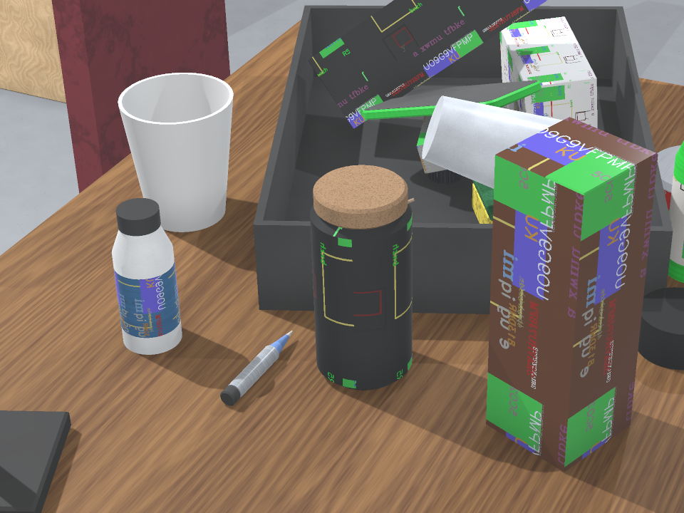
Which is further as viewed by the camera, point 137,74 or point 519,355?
point 137,74

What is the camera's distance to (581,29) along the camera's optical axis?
4.545 feet

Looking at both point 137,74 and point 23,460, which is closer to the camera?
point 23,460

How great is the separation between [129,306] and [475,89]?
0.357 meters

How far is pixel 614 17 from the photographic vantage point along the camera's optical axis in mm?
1376

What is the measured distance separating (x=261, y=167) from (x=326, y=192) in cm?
33.8

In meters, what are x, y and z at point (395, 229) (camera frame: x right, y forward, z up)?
(0.034, 0.952, 0.017)

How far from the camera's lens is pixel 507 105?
47.85 inches

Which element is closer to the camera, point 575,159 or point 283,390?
point 575,159

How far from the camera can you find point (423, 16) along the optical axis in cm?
123.9

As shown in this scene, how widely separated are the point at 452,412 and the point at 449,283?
0.120 meters

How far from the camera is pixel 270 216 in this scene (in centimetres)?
111.2

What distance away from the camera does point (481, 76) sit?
1.419m

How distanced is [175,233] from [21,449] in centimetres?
29.6

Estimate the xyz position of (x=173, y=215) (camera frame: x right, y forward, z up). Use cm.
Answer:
(-13.7, 119.1, 3.3)

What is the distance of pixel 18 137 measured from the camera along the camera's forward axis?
121.57 inches

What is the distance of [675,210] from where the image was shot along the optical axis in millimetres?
1097
